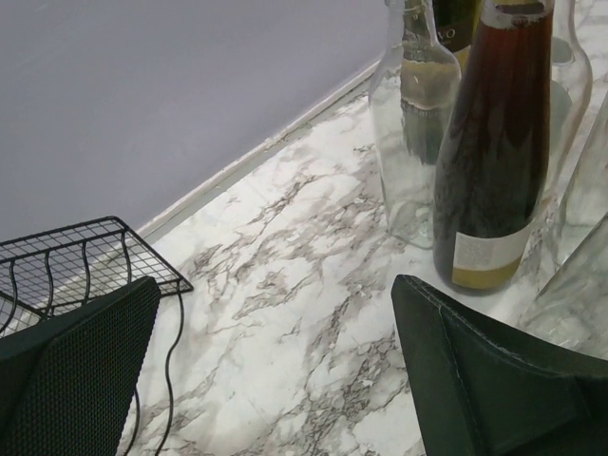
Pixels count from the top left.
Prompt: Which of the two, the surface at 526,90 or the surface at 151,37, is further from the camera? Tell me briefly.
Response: The surface at 151,37 is farther.

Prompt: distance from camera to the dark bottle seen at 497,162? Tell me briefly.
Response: It's 25 cm away.

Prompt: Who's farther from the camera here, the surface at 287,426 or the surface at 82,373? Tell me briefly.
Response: the surface at 287,426

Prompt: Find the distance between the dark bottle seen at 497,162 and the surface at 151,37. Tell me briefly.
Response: I'd say 36 cm.

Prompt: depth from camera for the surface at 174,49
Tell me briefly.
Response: Depth: 44 cm.

